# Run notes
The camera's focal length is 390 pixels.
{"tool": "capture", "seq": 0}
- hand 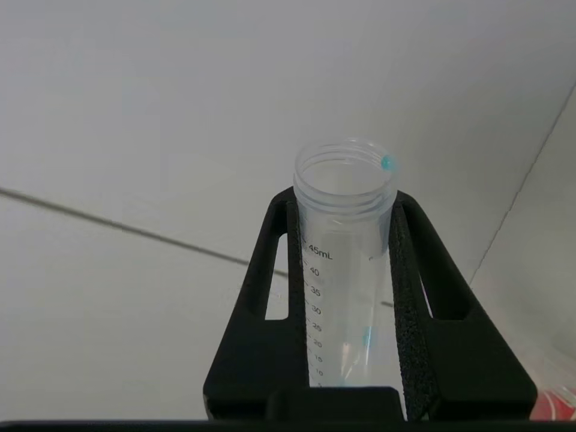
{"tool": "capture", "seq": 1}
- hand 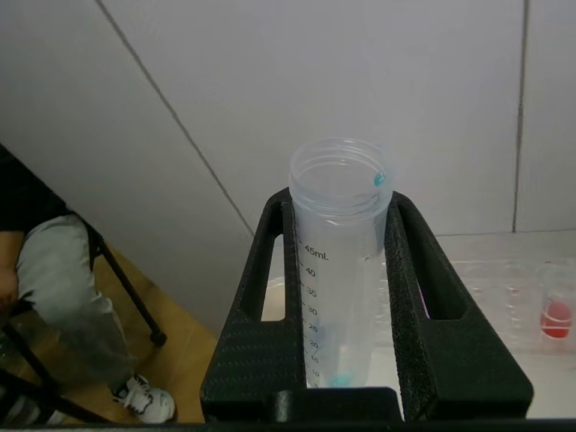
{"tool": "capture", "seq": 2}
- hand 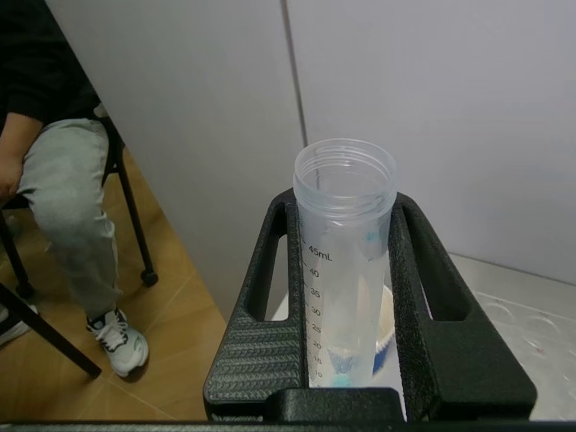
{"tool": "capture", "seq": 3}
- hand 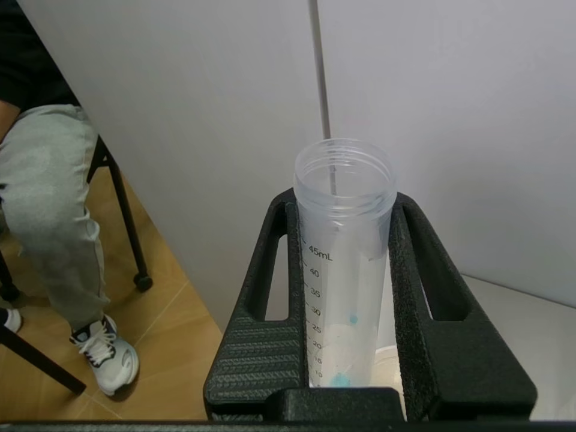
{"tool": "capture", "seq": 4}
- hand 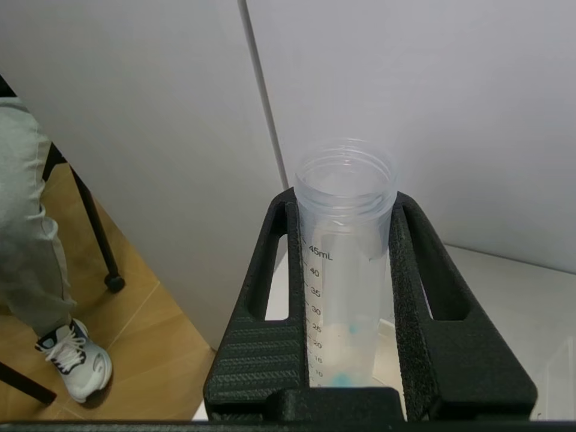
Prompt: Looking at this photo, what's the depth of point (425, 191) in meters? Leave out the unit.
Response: 0.292

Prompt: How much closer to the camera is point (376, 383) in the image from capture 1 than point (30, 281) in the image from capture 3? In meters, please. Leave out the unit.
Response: 1.049

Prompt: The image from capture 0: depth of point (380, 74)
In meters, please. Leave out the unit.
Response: 0.305

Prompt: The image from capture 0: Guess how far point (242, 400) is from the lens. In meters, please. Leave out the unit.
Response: 0.067

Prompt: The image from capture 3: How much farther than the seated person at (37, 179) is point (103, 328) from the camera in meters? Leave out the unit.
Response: 0.257

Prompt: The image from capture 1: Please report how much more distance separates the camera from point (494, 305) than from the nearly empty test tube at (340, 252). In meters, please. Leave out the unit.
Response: 0.347

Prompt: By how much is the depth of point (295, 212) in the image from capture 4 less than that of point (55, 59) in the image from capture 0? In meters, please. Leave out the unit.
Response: 0.182

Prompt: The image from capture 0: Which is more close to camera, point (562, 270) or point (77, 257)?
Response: point (562, 270)

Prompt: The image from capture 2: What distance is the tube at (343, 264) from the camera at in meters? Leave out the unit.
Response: 0.123

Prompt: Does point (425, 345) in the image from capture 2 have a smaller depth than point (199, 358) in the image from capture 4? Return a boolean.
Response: True

